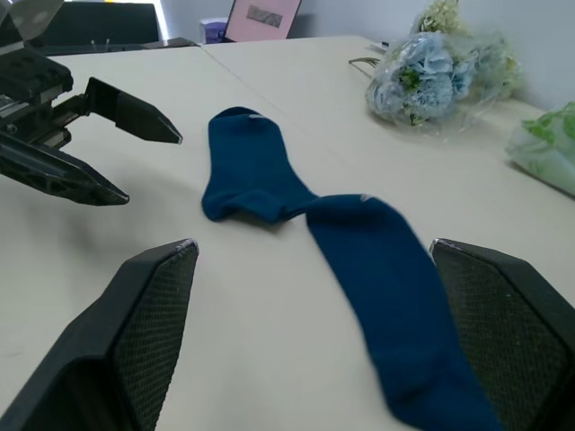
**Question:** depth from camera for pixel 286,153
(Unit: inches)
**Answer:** 14.4 in.

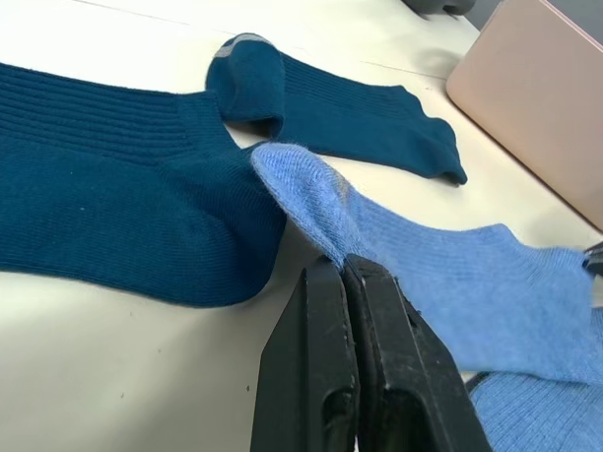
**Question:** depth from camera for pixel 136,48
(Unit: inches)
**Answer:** 7.2 in.

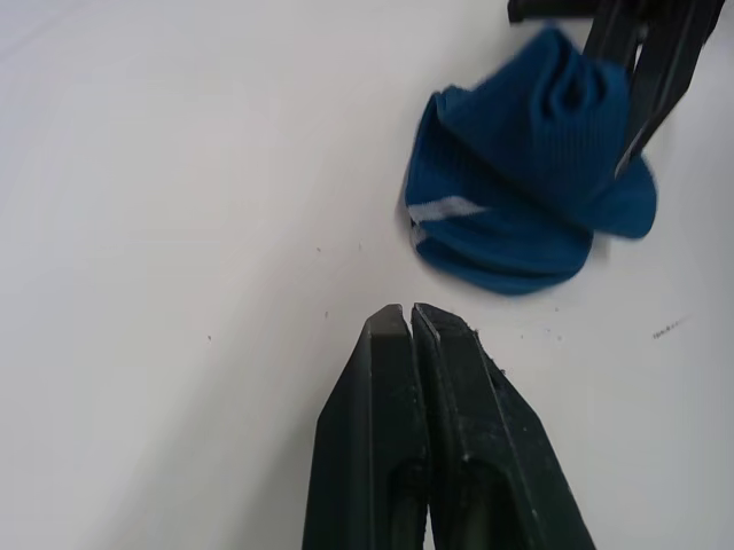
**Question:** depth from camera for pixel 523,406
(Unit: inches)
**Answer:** 2.6 in.

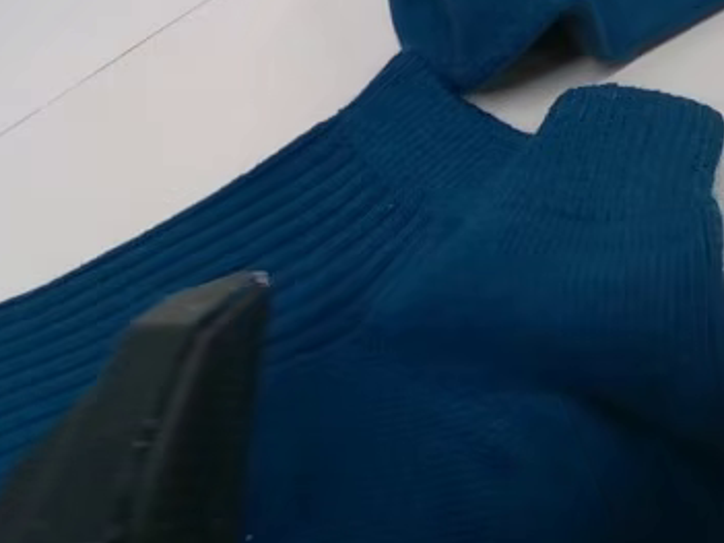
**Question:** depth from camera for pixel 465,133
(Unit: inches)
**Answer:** 5.3 in.

